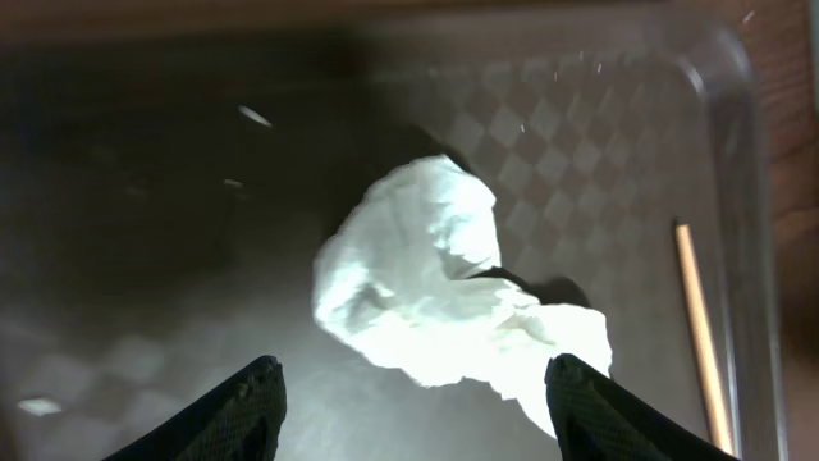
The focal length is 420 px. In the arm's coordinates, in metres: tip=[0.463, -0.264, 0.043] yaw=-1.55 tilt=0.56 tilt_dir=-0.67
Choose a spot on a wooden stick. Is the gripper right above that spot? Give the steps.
Wooden stick: at (698, 313)
Going straight down, the gripper lands at: (369, 338)
Offset right in the image ~ 0.164 m
Offset up in the image ~ -0.006 m, after correcting for the viewing angle (in raw pixels, the point is above the landing spot)
Image right, in the arm's axes = (cos(yaw), sin(yaw)) = (cos(-1.55), sin(-1.55)) = (0.021, -1.000)
Image up, in the arm's axes = (-sin(yaw), cos(yaw)) = (1.000, 0.021)
Move = offset right * image right + offset up * image up = 0.164 * (0.021, -1.000) + (-0.006) * (1.000, 0.021) = (-0.003, -0.164) m
Target = tip + move = (0.463, -0.264) + (-0.003, -0.164) = (0.460, -0.428) m
Distance to move = sqrt((-0.003)**2 + (-0.164)**2) = 0.164 m
Lined up (within 0.02 m)? 0.164 >= 0.02, so no
